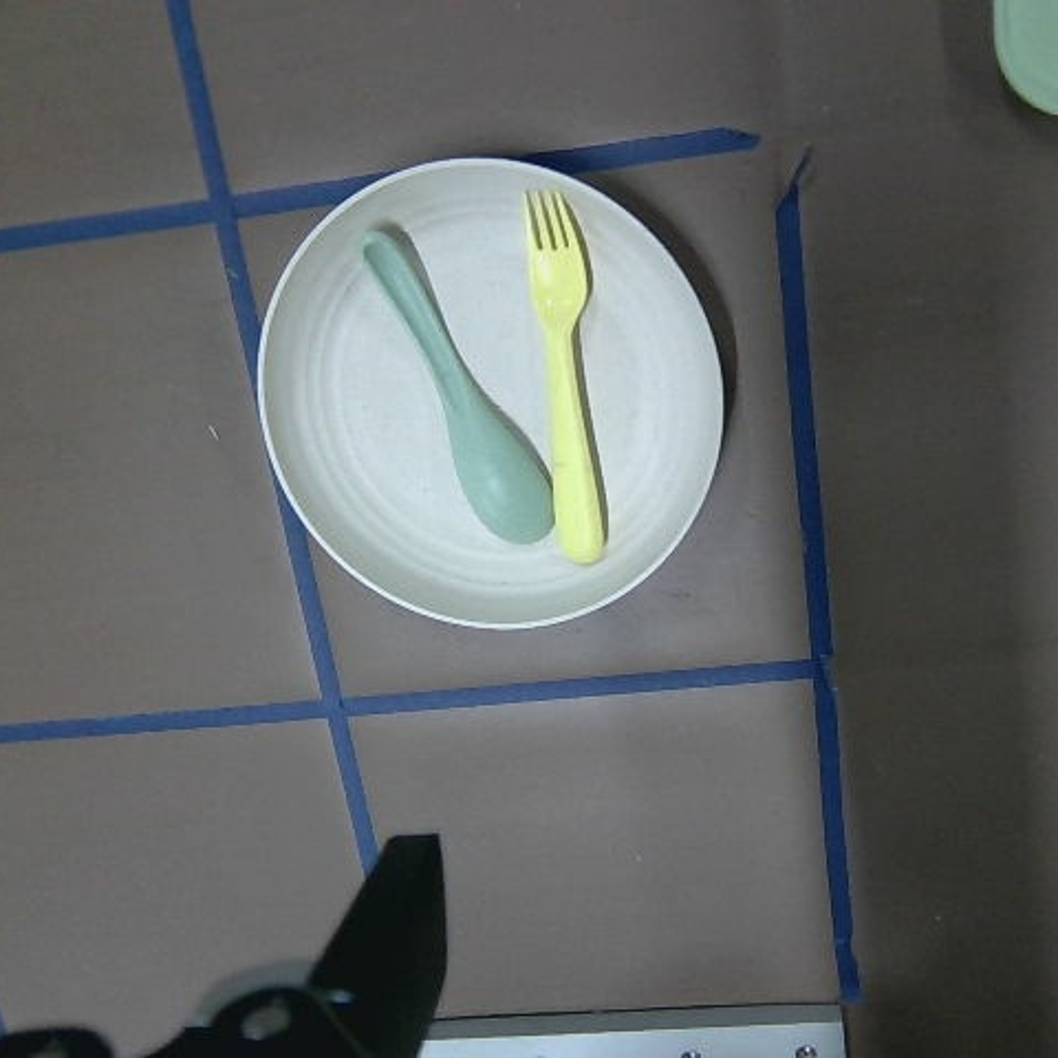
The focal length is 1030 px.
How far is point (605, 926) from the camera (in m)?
0.54
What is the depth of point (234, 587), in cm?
49.9
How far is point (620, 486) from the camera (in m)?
0.47
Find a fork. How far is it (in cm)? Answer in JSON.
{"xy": [558, 270], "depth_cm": 43.5}
